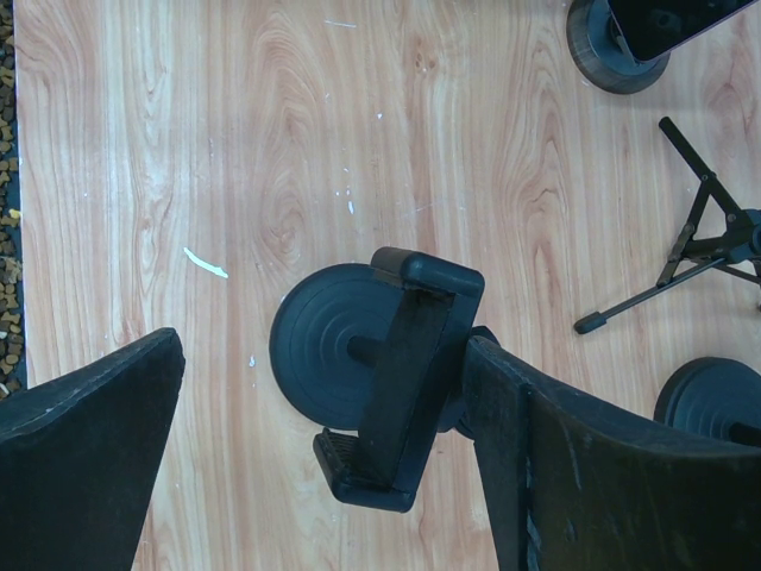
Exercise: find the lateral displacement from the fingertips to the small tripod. right: 0.281 m
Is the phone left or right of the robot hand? right
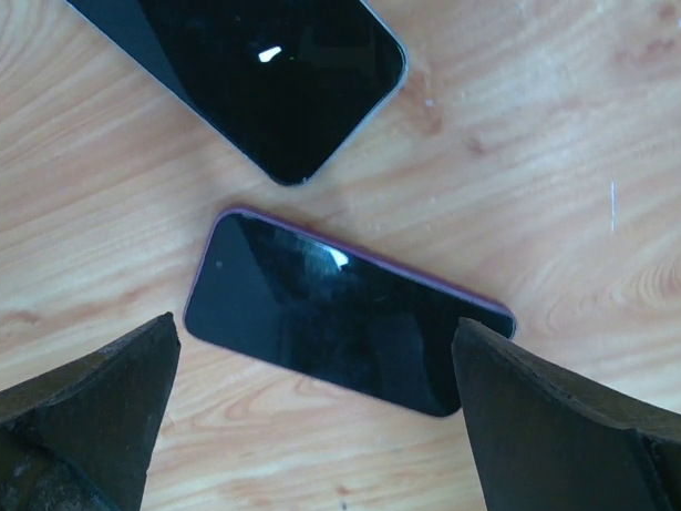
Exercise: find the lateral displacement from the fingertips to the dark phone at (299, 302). left: 0.008 m
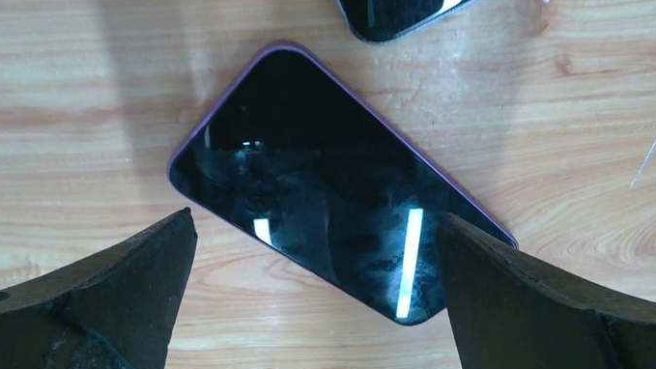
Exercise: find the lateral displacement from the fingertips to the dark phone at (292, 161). left: 0.009 m
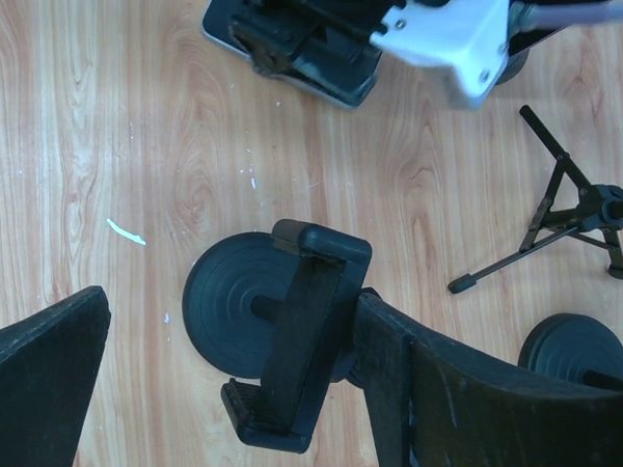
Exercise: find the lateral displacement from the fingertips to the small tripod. right: 0.279 m
